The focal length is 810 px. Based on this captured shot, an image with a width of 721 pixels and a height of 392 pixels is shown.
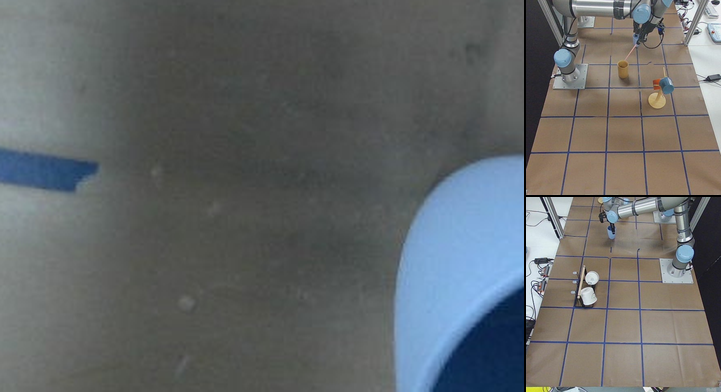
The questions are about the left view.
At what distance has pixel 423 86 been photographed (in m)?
0.225

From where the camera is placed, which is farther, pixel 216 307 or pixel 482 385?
pixel 216 307

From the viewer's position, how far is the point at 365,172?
234mm

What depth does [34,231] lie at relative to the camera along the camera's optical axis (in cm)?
24.8

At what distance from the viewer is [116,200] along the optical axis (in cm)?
24.3

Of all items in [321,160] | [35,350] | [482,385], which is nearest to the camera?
[482,385]

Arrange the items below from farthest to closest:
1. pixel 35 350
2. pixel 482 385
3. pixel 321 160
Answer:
1. pixel 35 350
2. pixel 321 160
3. pixel 482 385

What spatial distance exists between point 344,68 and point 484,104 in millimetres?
41

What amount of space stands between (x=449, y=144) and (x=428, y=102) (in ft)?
0.046

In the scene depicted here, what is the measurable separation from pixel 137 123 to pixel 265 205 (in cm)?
4.3

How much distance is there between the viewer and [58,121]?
23.8cm

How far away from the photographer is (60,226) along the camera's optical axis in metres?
0.247

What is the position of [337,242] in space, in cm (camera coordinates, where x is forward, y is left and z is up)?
(24.1, -2.2, -1.4)

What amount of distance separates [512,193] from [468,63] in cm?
5.7

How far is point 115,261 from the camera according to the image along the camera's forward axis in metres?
0.249

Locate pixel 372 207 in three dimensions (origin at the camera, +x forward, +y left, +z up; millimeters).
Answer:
(237, -32, -3)

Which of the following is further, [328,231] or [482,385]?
[328,231]

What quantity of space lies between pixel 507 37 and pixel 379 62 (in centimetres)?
3.7

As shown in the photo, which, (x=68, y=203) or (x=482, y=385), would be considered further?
(x=68, y=203)

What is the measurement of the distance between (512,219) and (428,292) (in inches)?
0.90

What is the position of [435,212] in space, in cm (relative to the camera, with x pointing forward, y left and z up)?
(20.8, -4.5, -0.4)

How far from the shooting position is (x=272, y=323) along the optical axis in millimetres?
250

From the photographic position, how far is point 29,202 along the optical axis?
24.6 centimetres
